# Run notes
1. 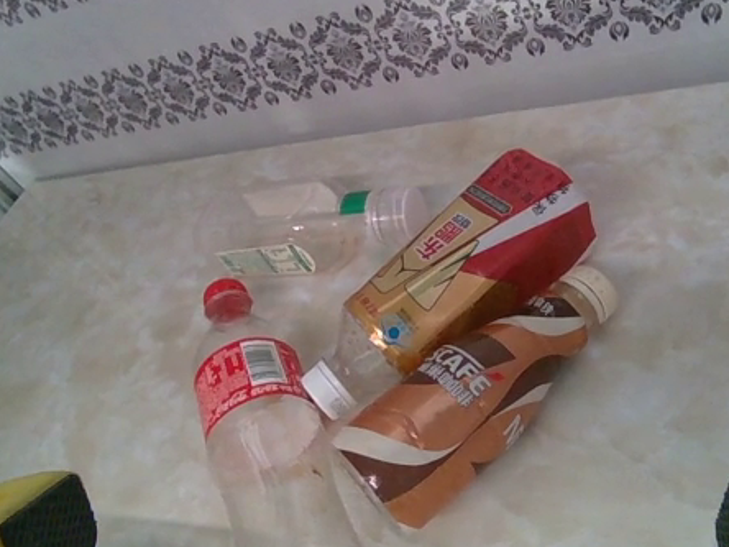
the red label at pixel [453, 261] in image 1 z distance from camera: 0.335 metres
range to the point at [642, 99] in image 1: 0.445 metres
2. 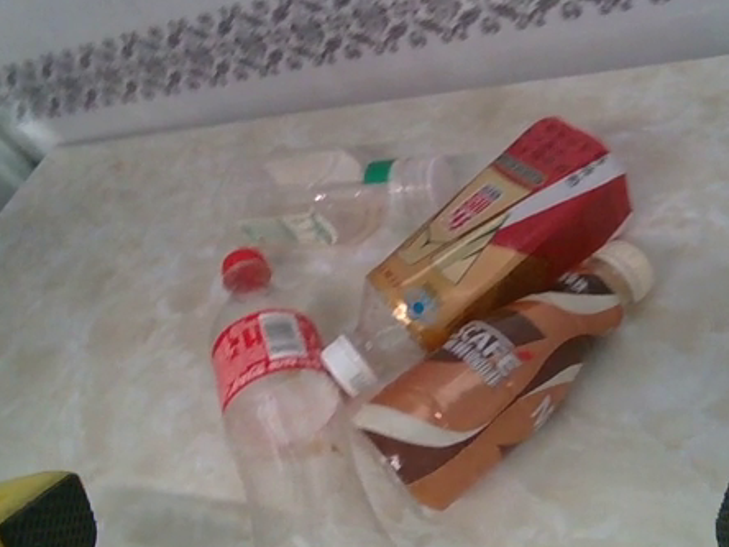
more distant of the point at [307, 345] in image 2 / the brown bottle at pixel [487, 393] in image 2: The point at [307, 345] in image 2
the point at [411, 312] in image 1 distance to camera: 0.333 metres
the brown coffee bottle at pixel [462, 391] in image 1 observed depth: 0.294 metres
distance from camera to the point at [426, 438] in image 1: 0.286 metres
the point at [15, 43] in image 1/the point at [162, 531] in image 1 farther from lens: The point at [15, 43] in image 1
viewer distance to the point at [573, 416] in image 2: 0.308 metres
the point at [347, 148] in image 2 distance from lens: 0.524 metres
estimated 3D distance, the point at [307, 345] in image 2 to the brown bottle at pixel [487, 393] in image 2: 0.111 metres
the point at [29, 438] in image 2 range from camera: 0.472 metres
